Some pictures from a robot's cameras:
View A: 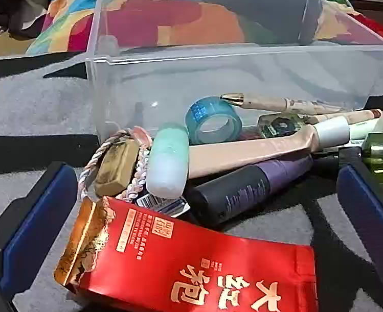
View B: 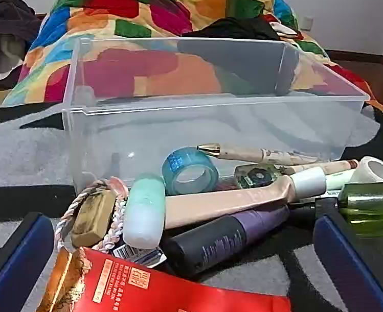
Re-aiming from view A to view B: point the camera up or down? Up
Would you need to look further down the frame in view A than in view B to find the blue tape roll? No
